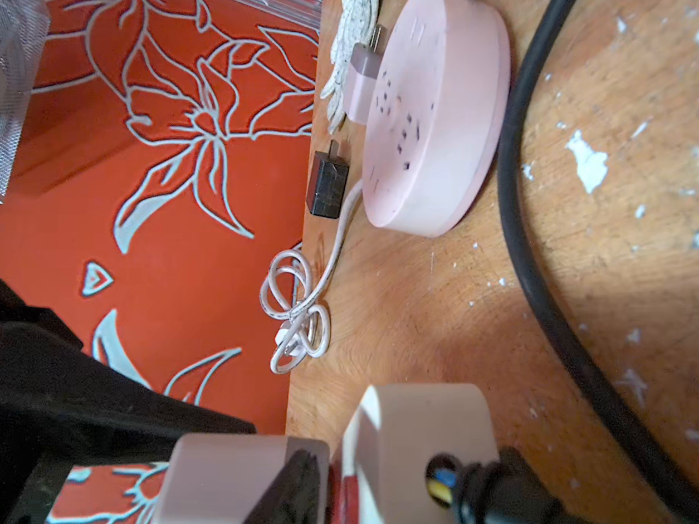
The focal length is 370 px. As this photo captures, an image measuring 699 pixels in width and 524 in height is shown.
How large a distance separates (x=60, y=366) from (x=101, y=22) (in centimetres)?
65.4

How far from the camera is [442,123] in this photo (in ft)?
0.428

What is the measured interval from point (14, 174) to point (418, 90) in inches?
23.50

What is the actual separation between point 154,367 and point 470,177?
1.773ft

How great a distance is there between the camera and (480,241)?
0.147 metres

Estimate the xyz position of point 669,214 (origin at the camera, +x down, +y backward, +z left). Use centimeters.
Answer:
(-1.0, -7.7, -7.5)

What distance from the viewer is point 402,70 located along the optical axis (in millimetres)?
172

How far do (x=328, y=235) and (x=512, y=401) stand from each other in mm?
313

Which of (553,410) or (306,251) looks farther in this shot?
(306,251)

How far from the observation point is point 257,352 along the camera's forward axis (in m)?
0.596

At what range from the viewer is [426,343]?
0.596 ft

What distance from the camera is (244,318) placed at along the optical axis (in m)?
0.599

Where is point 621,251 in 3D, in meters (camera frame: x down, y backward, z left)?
(-0.003, -0.088, -0.071)

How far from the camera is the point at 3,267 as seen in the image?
525mm

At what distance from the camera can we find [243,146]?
63.9 centimetres

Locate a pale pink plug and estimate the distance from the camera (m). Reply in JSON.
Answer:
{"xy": [222, 485], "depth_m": 0.107}

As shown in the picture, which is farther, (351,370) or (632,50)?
(351,370)

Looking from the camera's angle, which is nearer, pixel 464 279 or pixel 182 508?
pixel 182 508
